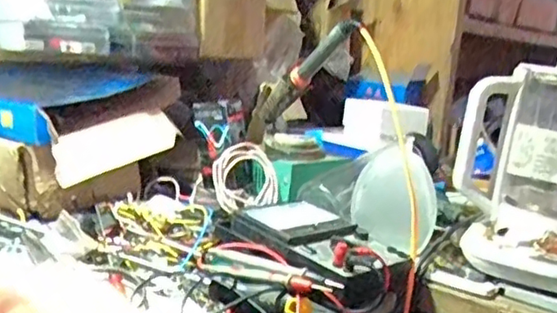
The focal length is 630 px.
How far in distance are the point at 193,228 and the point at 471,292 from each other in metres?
0.300

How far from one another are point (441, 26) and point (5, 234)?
0.828 m

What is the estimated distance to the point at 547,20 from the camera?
1.359 meters

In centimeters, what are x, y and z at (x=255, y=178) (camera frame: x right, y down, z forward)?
(-3.1, 3.0, 84.6)

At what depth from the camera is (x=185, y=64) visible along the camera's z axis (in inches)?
32.37

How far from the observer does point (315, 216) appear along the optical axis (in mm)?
706

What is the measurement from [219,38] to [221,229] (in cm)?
28.1

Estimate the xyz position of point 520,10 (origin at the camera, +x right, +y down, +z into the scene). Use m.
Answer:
(0.504, -0.304, 1.313)

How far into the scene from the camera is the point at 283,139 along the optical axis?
818 millimetres

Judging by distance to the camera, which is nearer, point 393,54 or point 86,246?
point 86,246

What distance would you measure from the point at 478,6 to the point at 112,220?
929mm

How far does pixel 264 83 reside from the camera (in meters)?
0.893

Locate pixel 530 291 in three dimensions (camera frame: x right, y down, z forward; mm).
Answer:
(243, 130, 611)

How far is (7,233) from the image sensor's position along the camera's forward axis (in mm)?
674

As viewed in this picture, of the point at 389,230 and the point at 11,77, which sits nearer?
the point at 389,230

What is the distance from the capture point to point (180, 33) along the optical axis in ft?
2.621

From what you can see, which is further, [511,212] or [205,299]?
[511,212]

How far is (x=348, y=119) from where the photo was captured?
3.290ft

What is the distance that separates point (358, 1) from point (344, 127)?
0.325 meters

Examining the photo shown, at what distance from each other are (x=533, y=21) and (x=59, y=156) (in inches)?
42.51

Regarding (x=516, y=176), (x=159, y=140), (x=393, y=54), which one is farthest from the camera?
(x=393, y=54)

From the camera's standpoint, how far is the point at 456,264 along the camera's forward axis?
0.662 meters

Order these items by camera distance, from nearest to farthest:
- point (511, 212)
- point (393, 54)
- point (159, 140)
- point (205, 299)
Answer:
point (205, 299) → point (511, 212) → point (159, 140) → point (393, 54)
